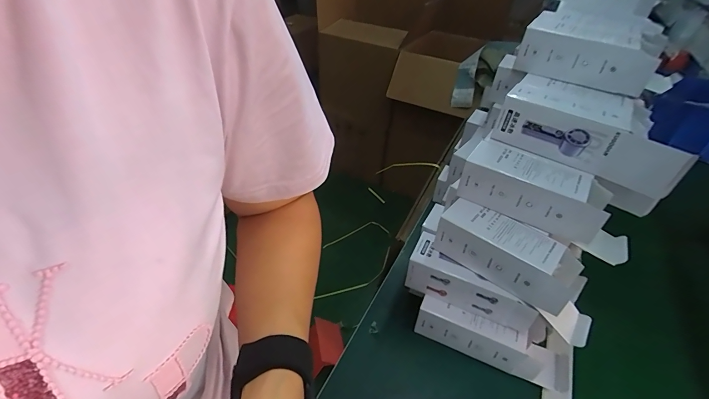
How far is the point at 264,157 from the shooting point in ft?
0.838

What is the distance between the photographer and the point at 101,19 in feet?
0.441

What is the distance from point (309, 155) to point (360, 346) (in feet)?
1.403

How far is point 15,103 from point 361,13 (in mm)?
1943

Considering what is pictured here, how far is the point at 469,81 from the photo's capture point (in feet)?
4.604

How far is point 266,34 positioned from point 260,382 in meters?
0.210

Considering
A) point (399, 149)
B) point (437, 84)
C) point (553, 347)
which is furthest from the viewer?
point (399, 149)

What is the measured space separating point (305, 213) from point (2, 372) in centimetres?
23.7

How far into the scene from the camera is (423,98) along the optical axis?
153.7 cm

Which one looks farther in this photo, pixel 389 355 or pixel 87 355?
pixel 389 355

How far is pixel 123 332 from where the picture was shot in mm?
139

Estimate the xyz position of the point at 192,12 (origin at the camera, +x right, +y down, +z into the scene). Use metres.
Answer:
(-0.073, -0.084, 0.155)

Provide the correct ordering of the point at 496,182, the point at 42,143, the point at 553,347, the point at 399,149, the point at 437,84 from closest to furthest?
the point at 42,143
the point at 496,182
the point at 553,347
the point at 437,84
the point at 399,149

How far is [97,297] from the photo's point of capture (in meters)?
0.132

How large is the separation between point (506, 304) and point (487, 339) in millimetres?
65

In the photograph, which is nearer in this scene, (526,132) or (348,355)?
(526,132)

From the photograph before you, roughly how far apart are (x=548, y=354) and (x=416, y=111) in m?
1.325

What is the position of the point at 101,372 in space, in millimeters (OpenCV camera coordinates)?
(-99, 68, 136)

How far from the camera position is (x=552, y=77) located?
0.575 meters

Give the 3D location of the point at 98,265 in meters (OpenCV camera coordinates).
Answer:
(-0.097, 0.025, 0.131)

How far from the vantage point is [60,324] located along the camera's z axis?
0.414 ft

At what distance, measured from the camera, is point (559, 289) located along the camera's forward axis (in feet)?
1.459

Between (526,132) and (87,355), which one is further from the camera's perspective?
(526,132)
